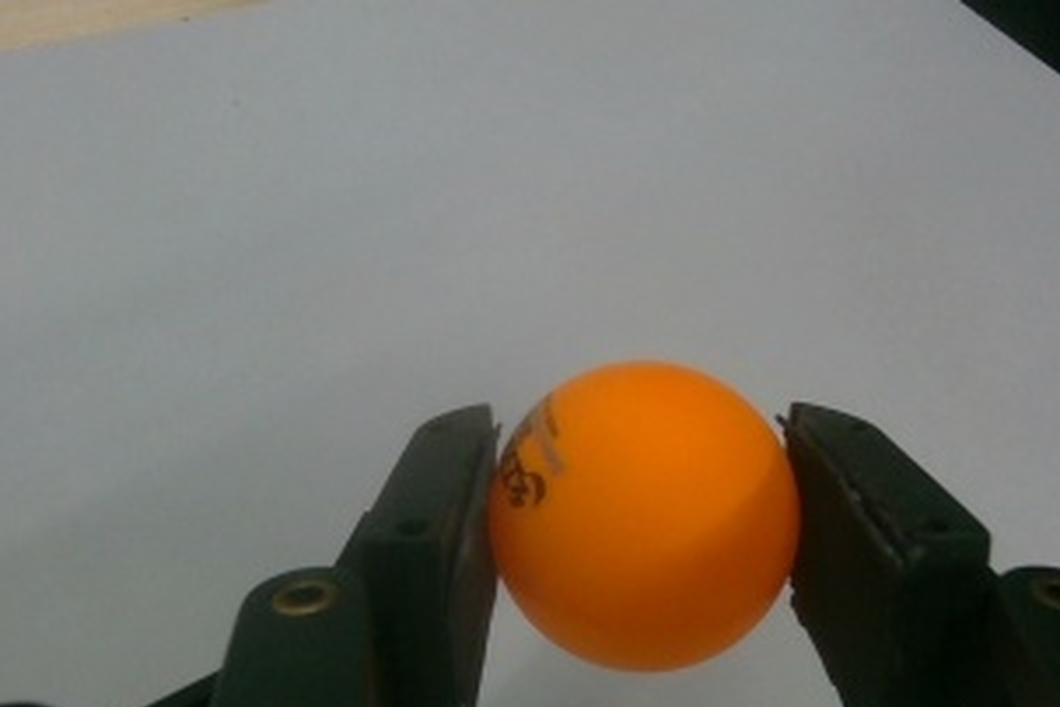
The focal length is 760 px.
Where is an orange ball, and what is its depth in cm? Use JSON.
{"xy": [641, 491], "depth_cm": 7.2}
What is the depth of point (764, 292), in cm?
26.7
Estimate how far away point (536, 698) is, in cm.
17.5
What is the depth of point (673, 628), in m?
0.077
